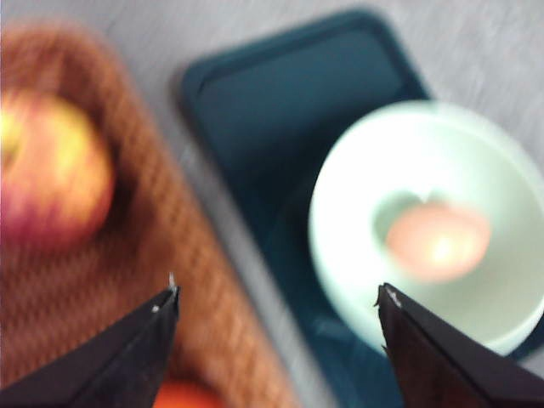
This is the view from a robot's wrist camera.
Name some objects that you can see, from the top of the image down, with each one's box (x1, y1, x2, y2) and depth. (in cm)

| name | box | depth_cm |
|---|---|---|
| dark blue tray | [177, 11, 428, 408] | 26.6 |
| brown woven basket | [0, 25, 298, 408] | 19.3 |
| red yellow apple | [0, 89, 115, 250] | 16.1 |
| light green bowl | [309, 101, 544, 354] | 25.0 |
| brown egg | [386, 202, 490, 281] | 25.1 |

